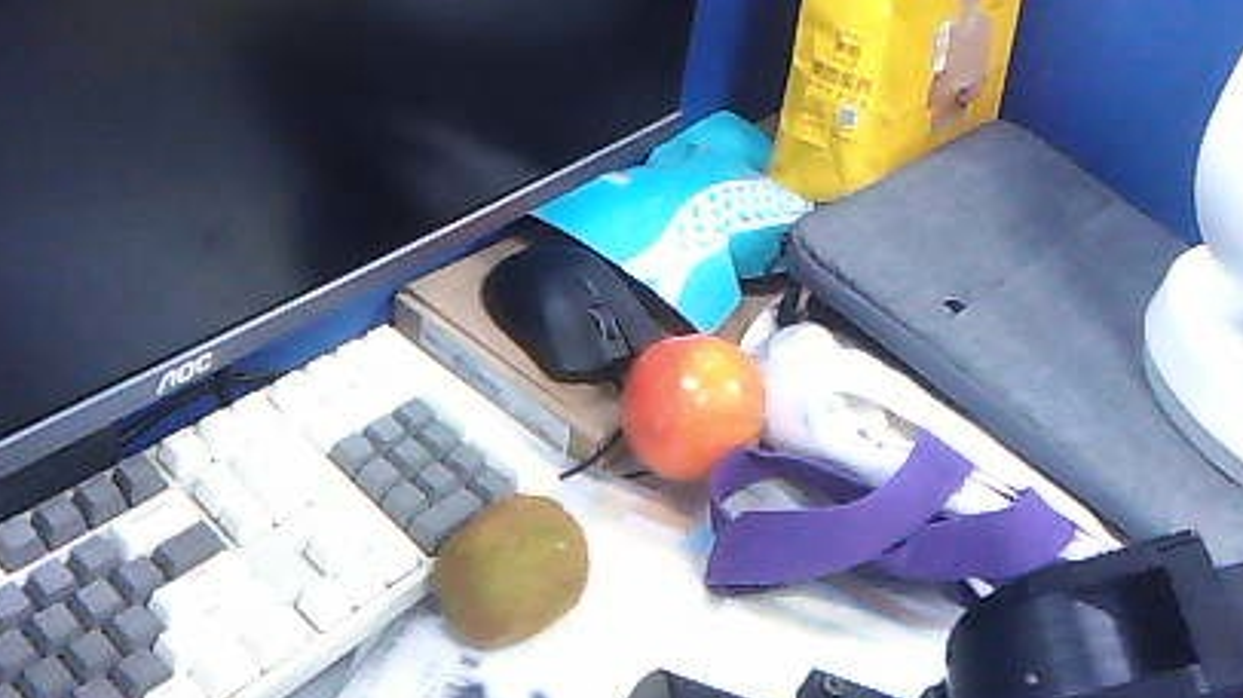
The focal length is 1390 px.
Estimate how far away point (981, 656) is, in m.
0.342
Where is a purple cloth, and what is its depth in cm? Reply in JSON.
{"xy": [895, 528], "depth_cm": 65.2}
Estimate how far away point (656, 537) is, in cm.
70.6
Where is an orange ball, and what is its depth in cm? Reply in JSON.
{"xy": [690, 405], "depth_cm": 70.6}
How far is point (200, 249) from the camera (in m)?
0.500
